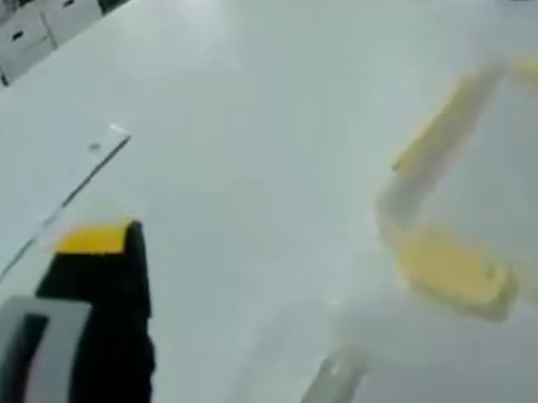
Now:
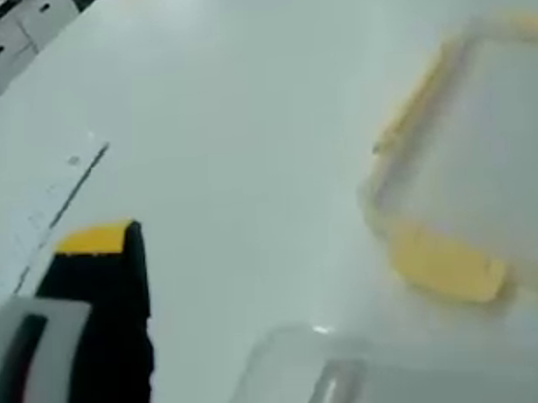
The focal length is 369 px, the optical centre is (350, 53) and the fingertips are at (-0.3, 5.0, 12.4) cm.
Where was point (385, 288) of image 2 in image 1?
[392, 288]
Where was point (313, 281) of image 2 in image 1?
[323, 277]
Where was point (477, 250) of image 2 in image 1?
[481, 255]
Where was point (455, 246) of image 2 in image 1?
[462, 251]
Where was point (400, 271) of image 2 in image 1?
[407, 272]
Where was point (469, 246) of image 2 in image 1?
[475, 252]
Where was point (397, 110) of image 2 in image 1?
[416, 135]
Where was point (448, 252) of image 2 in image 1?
[455, 255]
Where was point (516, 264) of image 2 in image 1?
[516, 270]
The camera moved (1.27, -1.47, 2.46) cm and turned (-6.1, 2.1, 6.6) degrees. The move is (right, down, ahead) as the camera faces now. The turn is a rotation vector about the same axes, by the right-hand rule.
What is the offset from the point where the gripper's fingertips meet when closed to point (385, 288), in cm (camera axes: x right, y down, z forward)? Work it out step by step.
Match in image 1: (392, 288)
Lens distortion: significant, but it mostly cancels in the depth
With the camera's turn undone = (392, 288) rotated by (6.1, -2.1, -6.6) degrees = (399, 230)
Disparity in y = 230 - 288 = -58 px
Pixels from centre = 230 - 53 = 177 px
Depth = (focal length * move down - pixels from centre * move ahead) / disparity = (369 * (-1.47) - 177 * 2.46) / (-58) = (-542.43 - 435.42) / (-58) = -977.85 / (-58) = 16.9 cm
Right of the camera ≈ 1.9 cm
Down from the camera ≈ 12.7 cm
Offset = (right, down, depth) - fingertips = (1.9, 12.7, 16.9) - (-0.3, 5.0, 12.4) = (2.2, 7.7, 4.5) cm
If I closed now, would that point be between the fingertips? no
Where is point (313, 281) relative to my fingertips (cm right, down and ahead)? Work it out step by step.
Match in image 1: (323, 277)
Lens distortion: significant, but it mostly cancels in the depth
With the camera's turn undone = (323, 277) rotated by (6.1, -2.1, -6.6) degrees = (334, 229)
Disparity in y = 229 - 281 = -52 px
Pixels from centre = 229 - 53 = 176 px
Depth = (focal length * move down - pixels from centre * move ahead) / disparity = (369 * (-1.47) - 176 * 2.46) / (-52) = (-542.43 - 432.96) / (-52) = -975.39 / (-52) = 18.8 cm
Right of the camera ≈ -2.2 cm
Down from the camera ≈ 13.6 cm
Offset = (right, down, depth) - fingertips = (-2.2, 13.6, 18.8) - (-0.3, 5.0, 12.4) = (-1.9, 8.6, 6.4) cm
If I closed now, would that point be between the fingertips? no
